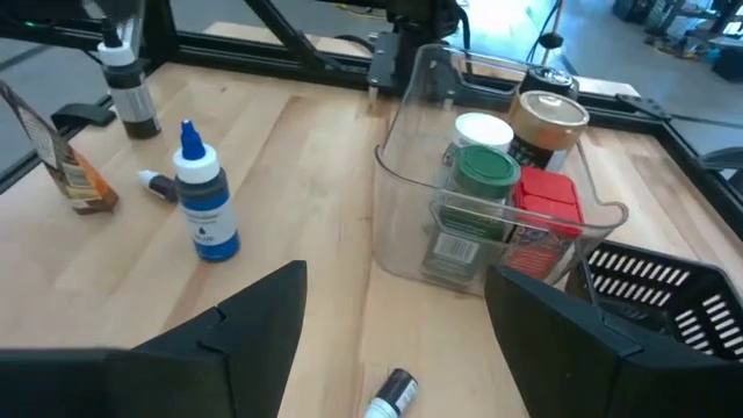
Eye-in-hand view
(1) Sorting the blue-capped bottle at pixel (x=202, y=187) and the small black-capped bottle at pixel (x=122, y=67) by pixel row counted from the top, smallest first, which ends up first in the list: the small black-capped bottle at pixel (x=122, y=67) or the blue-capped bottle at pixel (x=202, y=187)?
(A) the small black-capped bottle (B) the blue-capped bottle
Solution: A
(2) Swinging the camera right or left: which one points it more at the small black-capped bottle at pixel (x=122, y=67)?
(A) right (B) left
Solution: B
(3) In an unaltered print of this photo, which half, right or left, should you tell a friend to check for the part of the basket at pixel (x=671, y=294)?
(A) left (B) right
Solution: B
